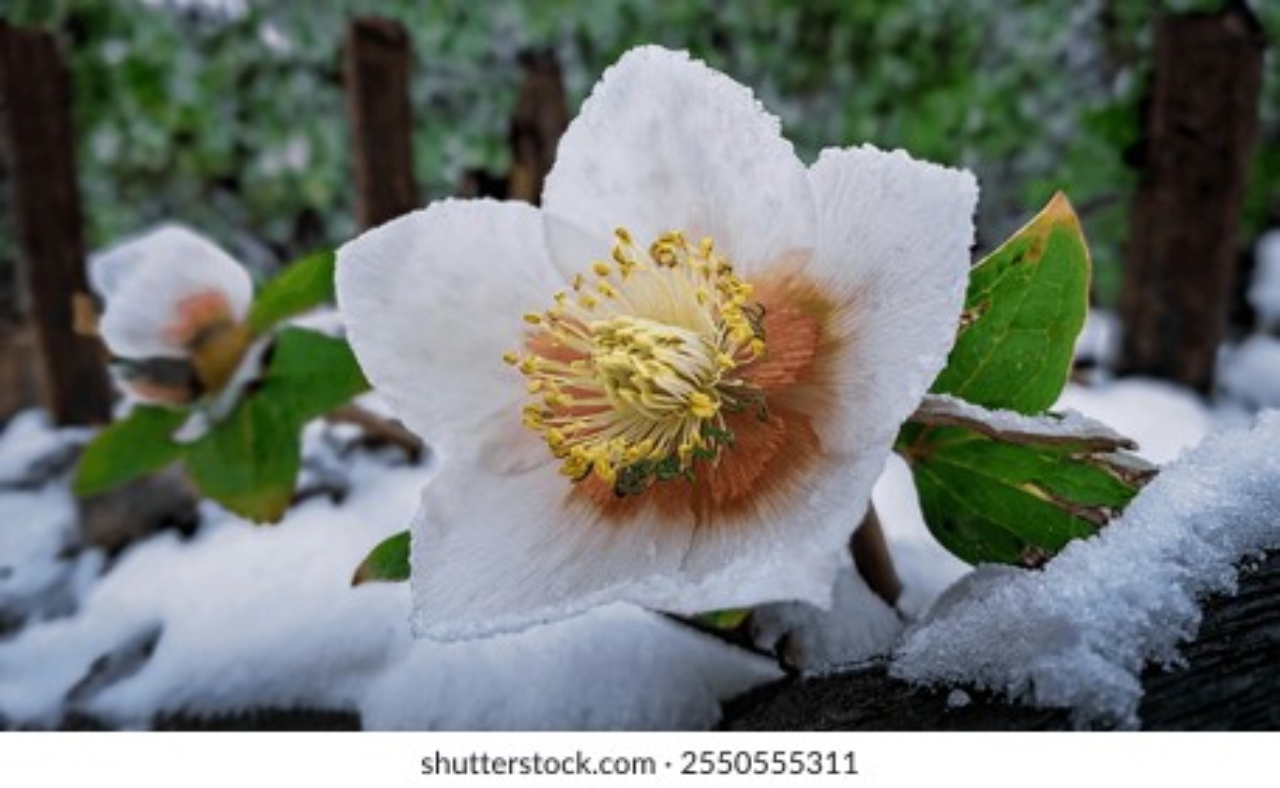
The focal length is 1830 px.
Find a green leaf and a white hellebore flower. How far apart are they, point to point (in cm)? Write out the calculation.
Green leaf: at (1014, 493), depth ≈ 21.3 cm
White hellebore flower: at (659, 358), depth ≈ 20.6 cm
Difference in the image plane ≈ 4.4 cm
Depth difference = 21.3 - 20.6 = 0.7 cm
Total distance = sqrt(difference in the image plane^2 + depth difference^2) = sqrt(4.4^2 + 0.7^2) = 4.5 cm
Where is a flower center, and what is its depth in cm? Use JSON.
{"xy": [642, 364], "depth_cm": 20.4}
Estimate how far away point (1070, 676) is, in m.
0.185
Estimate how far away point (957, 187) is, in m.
0.189
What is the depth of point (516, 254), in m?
0.214
